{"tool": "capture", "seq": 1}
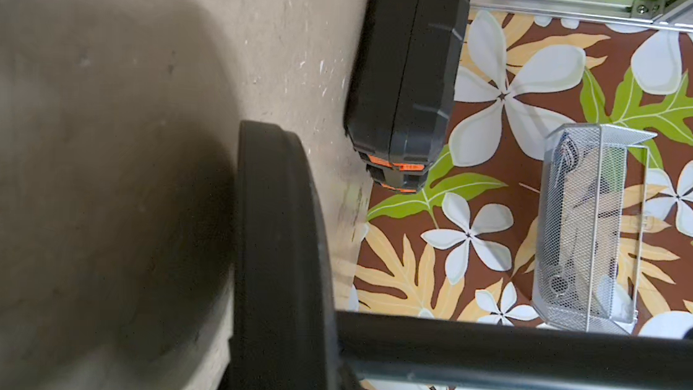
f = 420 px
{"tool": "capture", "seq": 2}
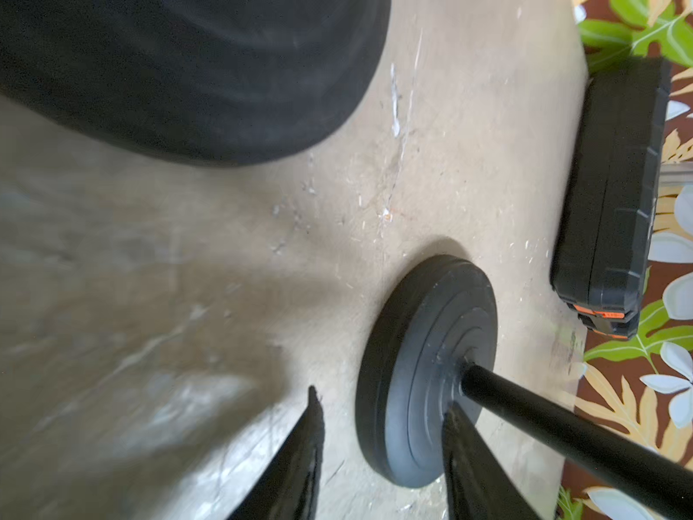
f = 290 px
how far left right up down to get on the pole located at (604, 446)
It needs 7.8 cm to the right and 1.7 cm down.

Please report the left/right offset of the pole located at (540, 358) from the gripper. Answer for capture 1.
Estimate: 6.4 cm to the right.

